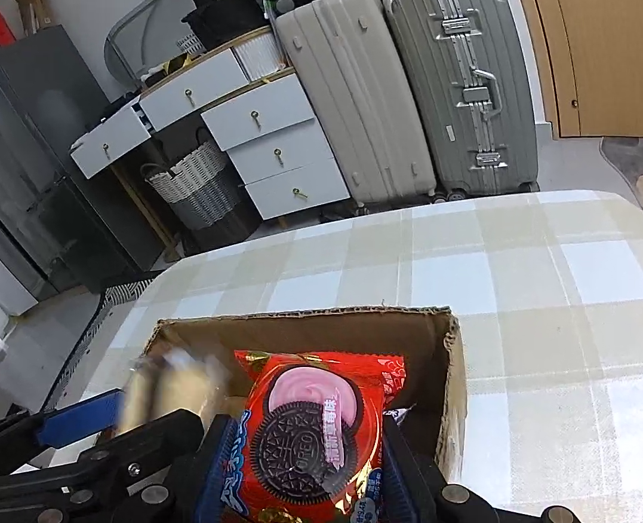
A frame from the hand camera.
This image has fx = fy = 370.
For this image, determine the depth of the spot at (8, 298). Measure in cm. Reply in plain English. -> 246.7 centimeters.
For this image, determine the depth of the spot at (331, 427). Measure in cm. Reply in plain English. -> 10.3 centimeters.
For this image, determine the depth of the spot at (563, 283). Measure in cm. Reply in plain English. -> 28.7 centimeters.
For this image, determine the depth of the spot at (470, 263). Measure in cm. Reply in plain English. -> 34.9 centimeters.
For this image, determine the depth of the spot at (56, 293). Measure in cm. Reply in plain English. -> 234.3 centimeters.
